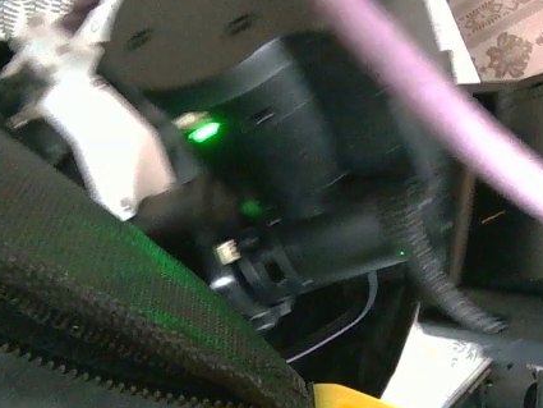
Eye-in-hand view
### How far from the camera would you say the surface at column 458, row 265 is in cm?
13.8 cm

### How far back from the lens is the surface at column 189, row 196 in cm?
17.7 cm

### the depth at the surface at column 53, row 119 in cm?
18.8 cm

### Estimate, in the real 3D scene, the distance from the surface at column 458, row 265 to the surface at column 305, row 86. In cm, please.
7.0 cm

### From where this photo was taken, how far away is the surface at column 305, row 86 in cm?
10.6 cm

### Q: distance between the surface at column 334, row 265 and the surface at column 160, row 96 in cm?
7.3 cm

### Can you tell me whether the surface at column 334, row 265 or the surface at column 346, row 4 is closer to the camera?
the surface at column 346, row 4

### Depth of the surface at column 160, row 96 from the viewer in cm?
10.6 cm

